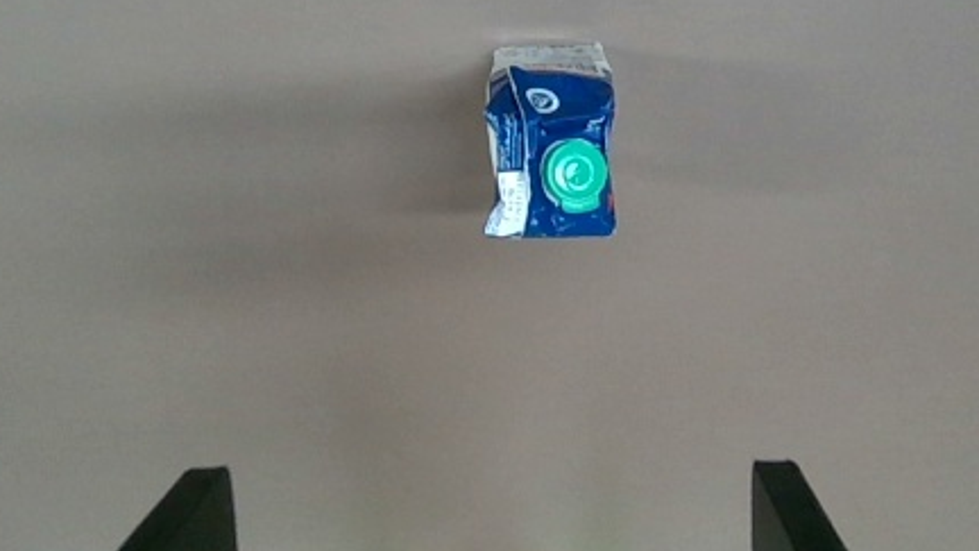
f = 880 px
Prompt: Is the milk carton @ x=551, y=153 right of the gripper or left of it?
Response: right

Prompt: fingertips to the milk carton @ x=551, y=153, forward component along the gripper's pointing direction only? [cm]
Response: 27.2 cm

Prompt: What's the vertical misalignment between the gripper heading and the milk carton @ x=551, y=153, seen in the wrist cam? [cm]
Response: 3.1 cm up

